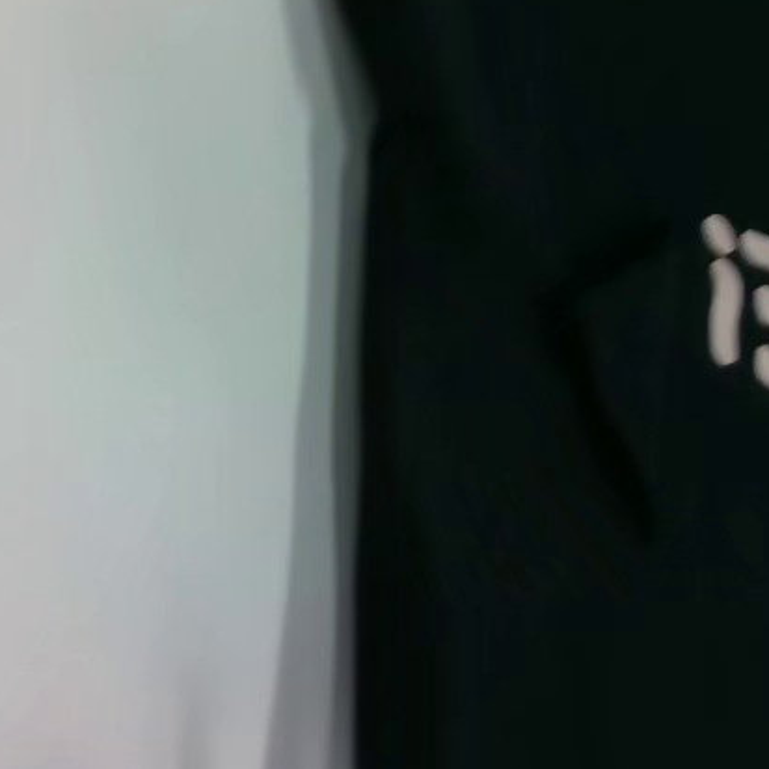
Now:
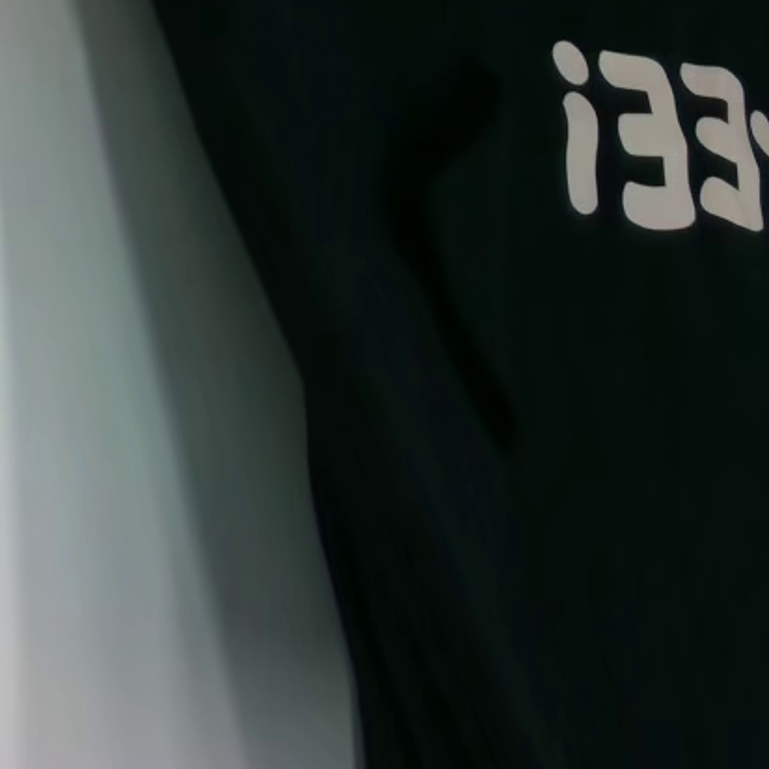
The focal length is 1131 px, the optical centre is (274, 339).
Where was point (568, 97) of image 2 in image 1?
[718, 262]
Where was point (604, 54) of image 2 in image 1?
[750, 232]
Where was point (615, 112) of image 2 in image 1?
[755, 283]
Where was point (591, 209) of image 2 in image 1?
[728, 361]
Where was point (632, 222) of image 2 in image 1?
[762, 381]
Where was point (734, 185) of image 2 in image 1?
out of view
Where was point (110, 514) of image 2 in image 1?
[324, 531]
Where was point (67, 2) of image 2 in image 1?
[339, 107]
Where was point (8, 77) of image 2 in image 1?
[290, 157]
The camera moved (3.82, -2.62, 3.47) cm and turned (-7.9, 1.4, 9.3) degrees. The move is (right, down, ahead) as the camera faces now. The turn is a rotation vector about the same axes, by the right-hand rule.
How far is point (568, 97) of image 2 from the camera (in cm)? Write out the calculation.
Same point in image 1: (718, 262)
Lens distortion: small
With the camera's turn undone = (718, 262) rotated by (7.9, -1.4, -9.3) degrees = (665, 35)
Parallax in x = 665 − 568 = 97 px
Pixels from centre = 665 − 274 = 391 px
Depth = (focal length × move right − pixels from centre × move ahead) ÷ parallax = (1131 × 3.82 − 391 × 3.47) ÷ 97 = (4320.42 − 1356.77) ÷ 97 = 2963.65 ÷ 97 = 30.6 cm
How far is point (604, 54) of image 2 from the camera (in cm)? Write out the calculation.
Same point in image 1: (750, 232)
Lens distortion: small
With the camera's turn undone = (750, 232) rotated by (7.9, -1.4, -9.3) degrees = (694, -1)
Parallax in x = 694 − 604 = 90 px
Pixels from centre = 694 − 274 = 420 px
Depth = (focal length × move right − pixels from centre × move ahead) ÷ parallax = (1131 × 3.82 − 420 × 3.47) ÷ 90 = (4320.42 − 1457.4) ÷ 90 = 2863.02 ÷ 90 = 31.8 cm
